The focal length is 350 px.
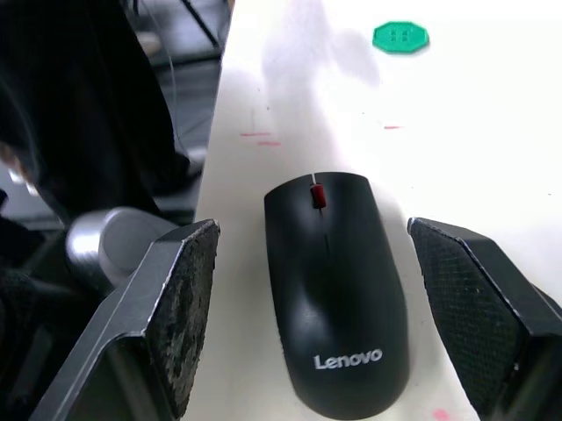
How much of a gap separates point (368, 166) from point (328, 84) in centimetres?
8.9

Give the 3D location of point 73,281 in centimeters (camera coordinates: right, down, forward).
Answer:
(-18.9, 6.7, 31.1)

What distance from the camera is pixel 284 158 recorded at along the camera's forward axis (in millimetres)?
233

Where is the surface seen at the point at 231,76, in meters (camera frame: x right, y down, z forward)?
(-0.042, -0.112, 0.291)

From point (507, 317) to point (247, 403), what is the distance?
123 millimetres

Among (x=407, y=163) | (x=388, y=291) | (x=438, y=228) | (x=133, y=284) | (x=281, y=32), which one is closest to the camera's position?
(x=133, y=284)

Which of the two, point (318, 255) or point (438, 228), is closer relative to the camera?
point (438, 228)

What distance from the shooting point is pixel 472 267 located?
0.069 m

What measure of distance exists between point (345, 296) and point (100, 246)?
0.259 meters

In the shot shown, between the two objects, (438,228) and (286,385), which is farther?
(286,385)

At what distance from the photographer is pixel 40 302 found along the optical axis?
26.6 centimetres

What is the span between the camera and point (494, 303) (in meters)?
0.063

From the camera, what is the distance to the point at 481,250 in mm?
72

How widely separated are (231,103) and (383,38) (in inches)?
5.69

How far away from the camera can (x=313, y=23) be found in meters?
0.325

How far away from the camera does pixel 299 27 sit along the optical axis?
12.73 inches

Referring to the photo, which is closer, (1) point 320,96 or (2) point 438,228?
(2) point 438,228

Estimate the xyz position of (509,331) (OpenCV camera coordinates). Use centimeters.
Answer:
(4.0, 2.2, 6.0)

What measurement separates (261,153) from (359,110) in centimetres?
8.0

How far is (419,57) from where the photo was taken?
283mm

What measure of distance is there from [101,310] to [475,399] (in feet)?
0.243

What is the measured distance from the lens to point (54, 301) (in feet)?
0.917

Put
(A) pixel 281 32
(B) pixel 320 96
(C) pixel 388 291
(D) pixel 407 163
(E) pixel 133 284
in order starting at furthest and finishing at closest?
1. (A) pixel 281 32
2. (B) pixel 320 96
3. (D) pixel 407 163
4. (C) pixel 388 291
5. (E) pixel 133 284
